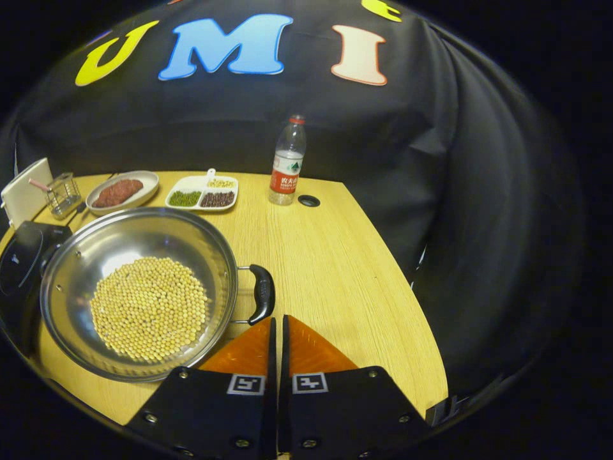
The wooden tabletop near (326, 256) is less than 200 mm from camera, true?
[A] No
[B] Yes
[A] No
depth of the spot at (186, 340)
[A] 161 mm
[B] 100 mm
[A] 161 mm
How much distance separates the camera from the spot at (209, 244)?
[A] 231 mm
[B] 389 mm
[C] 655 mm
[A] 231 mm
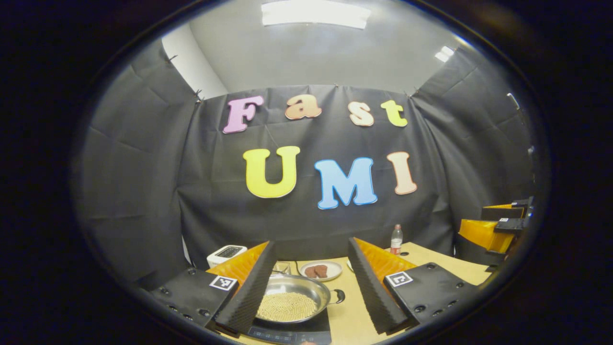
The spot at (427, 206) is less than 1400 mm from camera, true?
[A] Yes
[B] No
[A] Yes
depth of the spot at (201, 109)
[A] 555 mm
[B] 1009 mm
[B] 1009 mm
How much distance separates the camera from the spot at (383, 115)?
[A] 2217 mm
[B] 1059 mm
[B] 1059 mm
